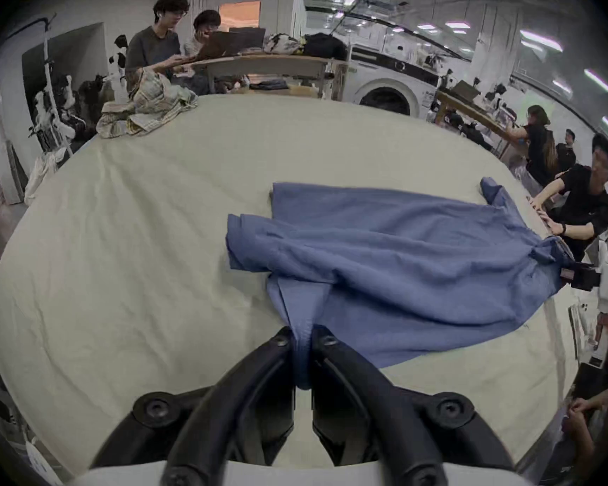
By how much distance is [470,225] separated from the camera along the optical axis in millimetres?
254

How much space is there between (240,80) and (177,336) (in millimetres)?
2028

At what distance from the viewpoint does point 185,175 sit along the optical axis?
27.1 centimetres

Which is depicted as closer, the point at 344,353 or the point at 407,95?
the point at 344,353

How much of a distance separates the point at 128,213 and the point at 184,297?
0.564 feet

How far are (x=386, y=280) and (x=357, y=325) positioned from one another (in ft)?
0.151

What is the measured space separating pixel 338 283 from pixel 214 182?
22.4 centimetres

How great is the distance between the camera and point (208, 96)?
25.14 inches

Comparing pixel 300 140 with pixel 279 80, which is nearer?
pixel 300 140

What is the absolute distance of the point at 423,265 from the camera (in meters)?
0.181

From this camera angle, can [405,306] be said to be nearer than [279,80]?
Yes

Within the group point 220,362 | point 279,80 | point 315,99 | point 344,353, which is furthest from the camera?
point 279,80

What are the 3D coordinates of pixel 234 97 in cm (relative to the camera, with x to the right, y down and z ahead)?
(-27.0, -57.1, 61.9)

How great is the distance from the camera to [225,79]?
1136 millimetres

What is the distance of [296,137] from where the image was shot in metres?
0.384

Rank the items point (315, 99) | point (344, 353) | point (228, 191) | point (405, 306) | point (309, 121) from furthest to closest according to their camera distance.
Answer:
1. point (315, 99)
2. point (309, 121)
3. point (228, 191)
4. point (405, 306)
5. point (344, 353)

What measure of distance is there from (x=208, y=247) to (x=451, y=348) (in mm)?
279

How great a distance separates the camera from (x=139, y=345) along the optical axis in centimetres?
12.8

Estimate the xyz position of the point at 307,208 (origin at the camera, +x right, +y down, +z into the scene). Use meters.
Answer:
(0.004, -0.040, 0.232)

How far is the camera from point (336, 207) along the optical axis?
23.7 centimetres

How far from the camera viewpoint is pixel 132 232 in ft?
0.640

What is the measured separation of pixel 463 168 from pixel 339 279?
587 millimetres

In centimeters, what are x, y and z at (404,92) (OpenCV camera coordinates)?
(60.9, -90.1, 88.5)
